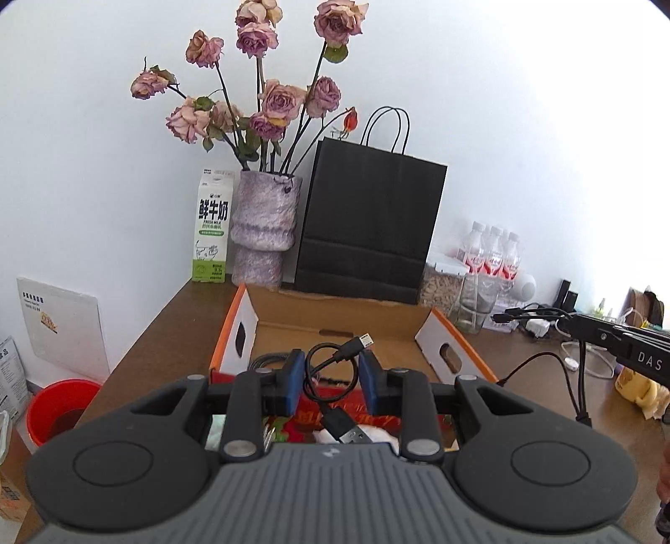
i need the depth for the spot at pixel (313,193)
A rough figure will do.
57 cm
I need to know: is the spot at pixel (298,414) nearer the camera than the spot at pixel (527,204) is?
yes
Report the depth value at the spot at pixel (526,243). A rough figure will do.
75 cm
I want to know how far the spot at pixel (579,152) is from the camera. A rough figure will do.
66 cm
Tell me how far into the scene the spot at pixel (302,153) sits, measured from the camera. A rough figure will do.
63 cm
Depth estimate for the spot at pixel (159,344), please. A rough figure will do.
39 cm
